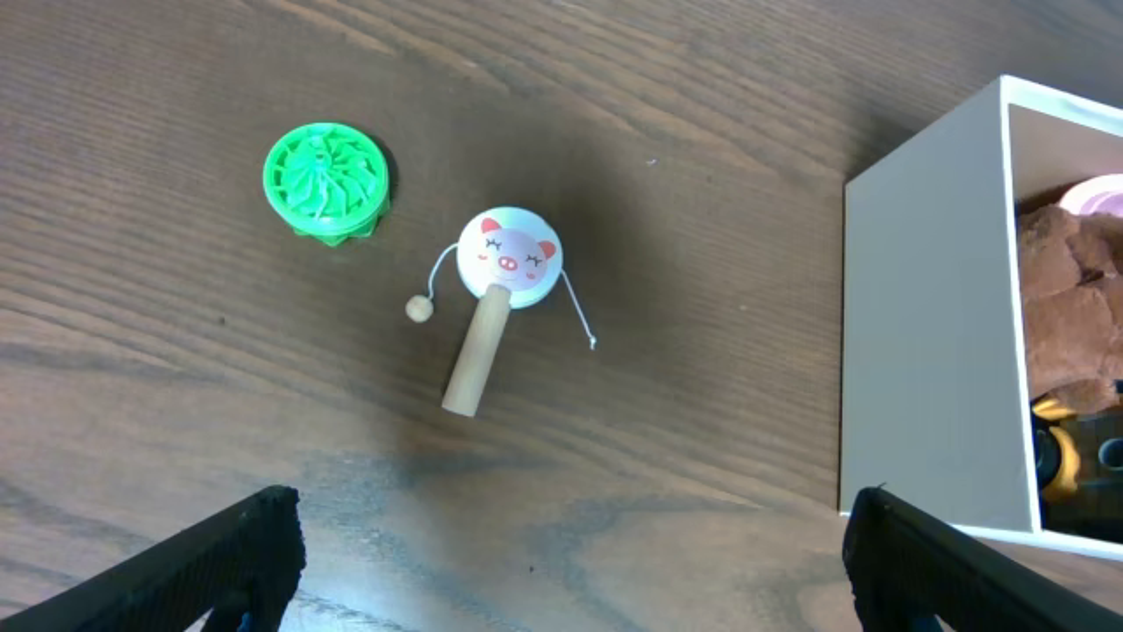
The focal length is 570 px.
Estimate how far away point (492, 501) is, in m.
0.250
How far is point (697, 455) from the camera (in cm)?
27.3
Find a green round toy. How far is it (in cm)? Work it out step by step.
Position in the image: (325, 174)
Endpoints: (264, 184), (388, 184)
Span in the image = 388 - 264 = 124 px
True span ≈ 5.1 cm
Distance from the camera = focal length × true span / span in the image = 570 × 5.1 / 124 = 23.4 cm
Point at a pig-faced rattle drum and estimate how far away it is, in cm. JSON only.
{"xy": [509, 246], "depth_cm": 27.0}
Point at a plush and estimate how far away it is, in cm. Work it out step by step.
Position in the image: (1071, 244)
Endpoints: (1070, 215), (1070, 408)
Span in the image = 408 - 215 = 193 px
True span ≈ 8.9 cm
Distance from the camera = focal length × true span / span in the image = 570 × 8.9 / 193 = 26.3 cm
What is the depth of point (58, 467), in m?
0.220
